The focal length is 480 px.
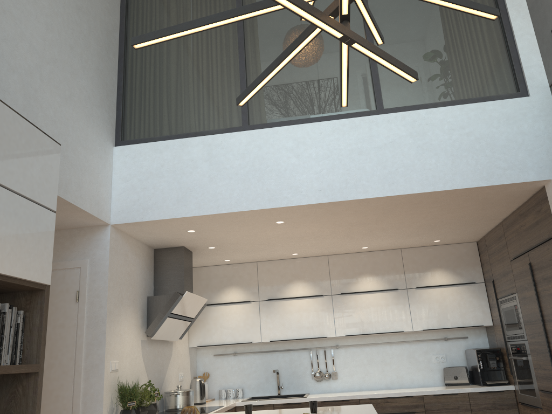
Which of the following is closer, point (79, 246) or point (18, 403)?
point (18, 403)

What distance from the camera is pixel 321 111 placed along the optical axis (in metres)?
4.02

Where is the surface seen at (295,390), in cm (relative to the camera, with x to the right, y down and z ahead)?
(23, 216, 562)

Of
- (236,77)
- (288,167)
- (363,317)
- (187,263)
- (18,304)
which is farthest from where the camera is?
(363,317)

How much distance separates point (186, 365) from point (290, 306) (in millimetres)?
1363

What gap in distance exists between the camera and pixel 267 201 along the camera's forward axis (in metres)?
3.81

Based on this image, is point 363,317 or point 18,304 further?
point 363,317

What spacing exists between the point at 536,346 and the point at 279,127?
2921mm

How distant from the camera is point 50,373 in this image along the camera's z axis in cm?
363

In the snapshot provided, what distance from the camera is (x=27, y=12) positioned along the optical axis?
307 centimetres

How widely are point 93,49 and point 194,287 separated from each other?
2.99 m

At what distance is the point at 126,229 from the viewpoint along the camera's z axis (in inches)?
162

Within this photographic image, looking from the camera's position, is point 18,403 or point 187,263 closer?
point 18,403

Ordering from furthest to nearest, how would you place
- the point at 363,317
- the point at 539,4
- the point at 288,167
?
1. the point at 539,4
2. the point at 363,317
3. the point at 288,167

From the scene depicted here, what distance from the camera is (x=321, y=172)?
150 inches

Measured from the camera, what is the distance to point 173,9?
14.9ft

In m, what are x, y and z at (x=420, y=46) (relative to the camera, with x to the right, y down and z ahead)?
(1.23, -1.37, 4.08)

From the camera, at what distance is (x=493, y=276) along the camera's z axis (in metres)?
5.09

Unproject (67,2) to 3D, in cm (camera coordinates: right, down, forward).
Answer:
(-157, -153, 359)

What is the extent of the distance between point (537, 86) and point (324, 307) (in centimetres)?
314

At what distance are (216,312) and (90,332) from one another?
2.15 metres

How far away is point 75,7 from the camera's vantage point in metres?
3.72

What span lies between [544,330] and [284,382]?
9.60 ft
